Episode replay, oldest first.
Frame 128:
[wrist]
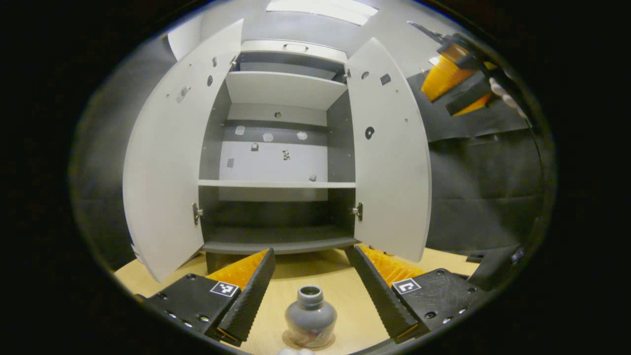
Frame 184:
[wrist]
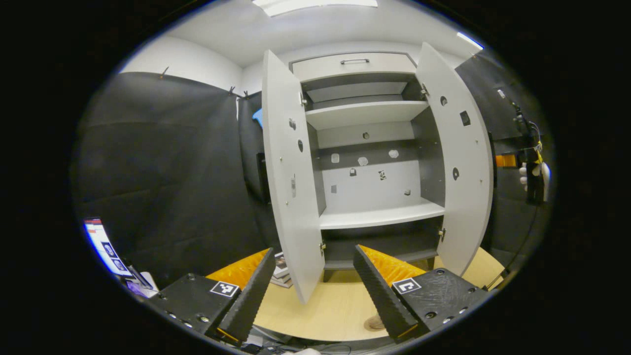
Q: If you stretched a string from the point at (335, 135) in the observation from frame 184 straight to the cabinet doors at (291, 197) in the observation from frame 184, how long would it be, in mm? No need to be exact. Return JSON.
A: {"value_mm": 528}
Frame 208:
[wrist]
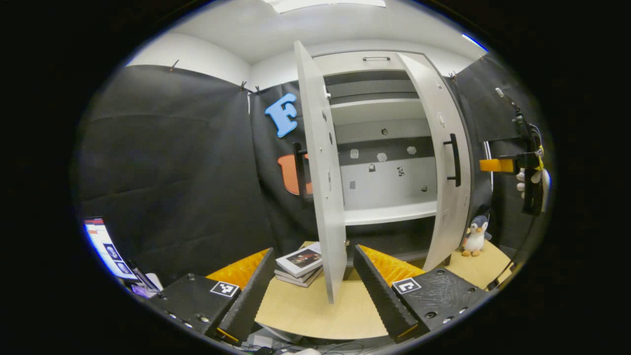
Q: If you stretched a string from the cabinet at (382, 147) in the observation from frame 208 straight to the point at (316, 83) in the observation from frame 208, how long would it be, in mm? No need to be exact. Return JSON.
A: {"value_mm": 496}
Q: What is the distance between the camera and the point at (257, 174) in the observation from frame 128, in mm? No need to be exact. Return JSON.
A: {"value_mm": 646}
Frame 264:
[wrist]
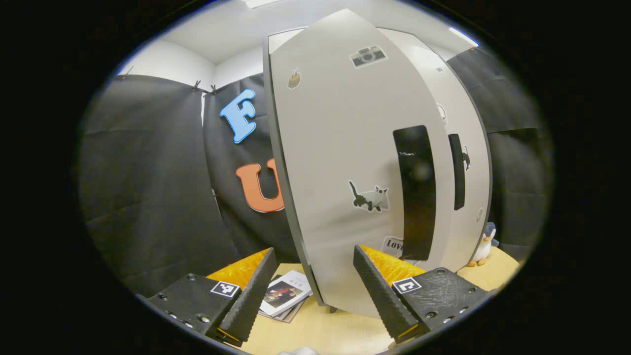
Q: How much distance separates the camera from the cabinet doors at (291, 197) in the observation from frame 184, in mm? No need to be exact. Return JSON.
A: {"value_mm": 329}
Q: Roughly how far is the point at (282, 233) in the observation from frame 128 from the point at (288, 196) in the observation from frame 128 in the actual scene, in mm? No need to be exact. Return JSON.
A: {"value_mm": 186}
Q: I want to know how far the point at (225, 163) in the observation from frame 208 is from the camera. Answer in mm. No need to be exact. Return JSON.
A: {"value_mm": 821}
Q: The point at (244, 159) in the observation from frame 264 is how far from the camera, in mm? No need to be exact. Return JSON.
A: {"value_mm": 816}
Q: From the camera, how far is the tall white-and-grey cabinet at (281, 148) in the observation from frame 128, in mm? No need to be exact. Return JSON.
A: {"value_mm": 684}
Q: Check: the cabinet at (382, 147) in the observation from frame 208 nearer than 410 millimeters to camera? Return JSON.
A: {"value": false}
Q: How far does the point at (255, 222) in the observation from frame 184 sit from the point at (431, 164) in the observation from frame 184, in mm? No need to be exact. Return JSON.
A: {"value_mm": 1192}
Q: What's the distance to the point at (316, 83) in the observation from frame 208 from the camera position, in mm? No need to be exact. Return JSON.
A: {"value_mm": 324}
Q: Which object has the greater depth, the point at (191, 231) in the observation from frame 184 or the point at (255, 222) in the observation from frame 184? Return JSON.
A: {"value": "point at (255, 222) in the observation from frame 184"}
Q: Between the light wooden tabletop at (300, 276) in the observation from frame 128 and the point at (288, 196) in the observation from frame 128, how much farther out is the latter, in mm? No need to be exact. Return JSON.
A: {"value_mm": 231}
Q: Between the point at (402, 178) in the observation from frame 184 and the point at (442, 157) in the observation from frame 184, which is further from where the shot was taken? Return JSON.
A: {"value": "point at (402, 178) in the observation from frame 184"}
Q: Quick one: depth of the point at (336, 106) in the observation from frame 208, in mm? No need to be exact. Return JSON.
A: {"value_mm": 490}
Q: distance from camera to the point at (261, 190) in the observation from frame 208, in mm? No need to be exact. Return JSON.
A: {"value_mm": 1135}
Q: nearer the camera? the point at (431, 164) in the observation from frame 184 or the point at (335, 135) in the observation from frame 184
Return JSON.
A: {"value": "point at (431, 164) in the observation from frame 184"}
